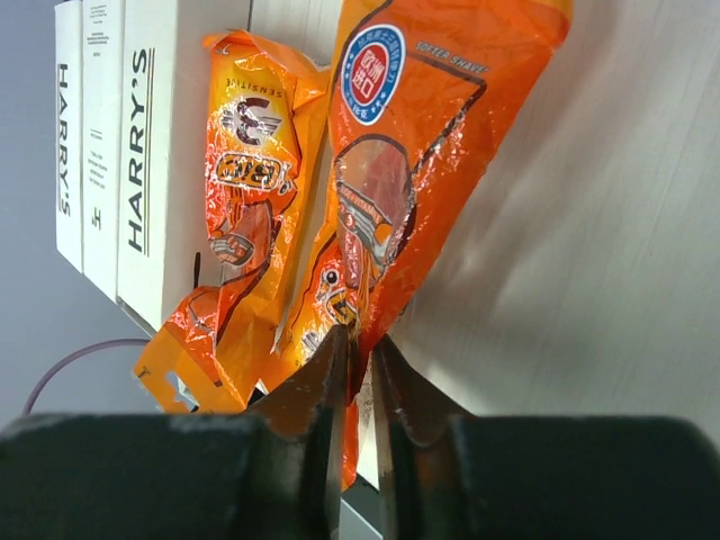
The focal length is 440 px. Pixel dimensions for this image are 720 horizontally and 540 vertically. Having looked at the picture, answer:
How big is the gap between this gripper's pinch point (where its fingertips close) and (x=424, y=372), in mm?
26

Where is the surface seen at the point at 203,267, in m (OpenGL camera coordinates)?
(-0.080, 0.004, -0.217)

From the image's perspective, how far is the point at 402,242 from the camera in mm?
103

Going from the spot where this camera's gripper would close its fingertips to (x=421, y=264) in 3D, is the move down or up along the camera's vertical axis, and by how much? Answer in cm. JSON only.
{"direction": "up", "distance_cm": 2.2}

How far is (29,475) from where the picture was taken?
0.031 m

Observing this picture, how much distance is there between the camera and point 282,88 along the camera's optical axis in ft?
0.560

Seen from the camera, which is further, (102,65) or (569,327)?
(102,65)

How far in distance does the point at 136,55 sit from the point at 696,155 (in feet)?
0.724

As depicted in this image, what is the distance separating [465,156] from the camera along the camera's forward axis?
96mm

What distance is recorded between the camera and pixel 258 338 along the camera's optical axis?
0.584 ft

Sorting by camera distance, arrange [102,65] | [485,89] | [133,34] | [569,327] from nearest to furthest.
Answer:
[485,89] → [569,327] → [133,34] → [102,65]

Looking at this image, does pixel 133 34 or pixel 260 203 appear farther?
pixel 133 34

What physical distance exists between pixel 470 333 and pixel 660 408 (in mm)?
52

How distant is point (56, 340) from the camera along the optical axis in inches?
24.82

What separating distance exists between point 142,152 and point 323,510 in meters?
0.197

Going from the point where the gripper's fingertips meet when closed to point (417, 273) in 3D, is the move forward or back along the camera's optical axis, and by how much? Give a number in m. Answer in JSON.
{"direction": "back", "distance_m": 0.039}

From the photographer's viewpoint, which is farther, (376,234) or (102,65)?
(102,65)

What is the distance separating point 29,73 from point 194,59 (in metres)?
0.544

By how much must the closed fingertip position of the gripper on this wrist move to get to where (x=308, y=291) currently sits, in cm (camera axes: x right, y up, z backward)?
(-1.8, 1.3, -0.9)

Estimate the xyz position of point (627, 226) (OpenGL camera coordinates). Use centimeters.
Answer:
(6.3, 1.2, -10.5)

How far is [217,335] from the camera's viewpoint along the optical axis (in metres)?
0.173

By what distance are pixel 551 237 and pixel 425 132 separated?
0.047 m

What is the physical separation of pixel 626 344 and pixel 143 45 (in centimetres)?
22.1

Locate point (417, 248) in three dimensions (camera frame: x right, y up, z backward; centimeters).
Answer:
(1.3, 0.6, -10.5)

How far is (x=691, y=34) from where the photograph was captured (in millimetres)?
94

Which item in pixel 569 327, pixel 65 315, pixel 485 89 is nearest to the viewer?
pixel 485 89

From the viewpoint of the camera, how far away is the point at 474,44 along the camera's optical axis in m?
0.092
